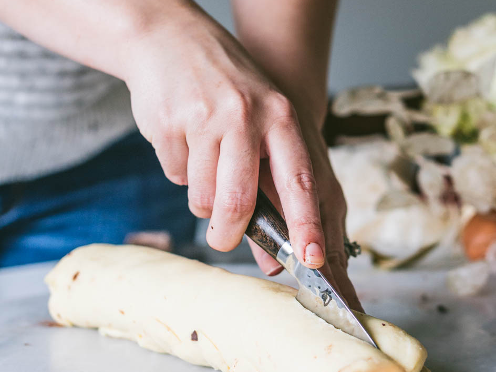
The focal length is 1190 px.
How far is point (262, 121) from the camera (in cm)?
72.5
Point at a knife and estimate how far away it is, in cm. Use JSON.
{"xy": [306, 276], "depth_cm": 73.9}
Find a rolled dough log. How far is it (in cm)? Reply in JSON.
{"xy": [228, 324], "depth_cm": 76.1}
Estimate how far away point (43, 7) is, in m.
0.771
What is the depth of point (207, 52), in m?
0.729
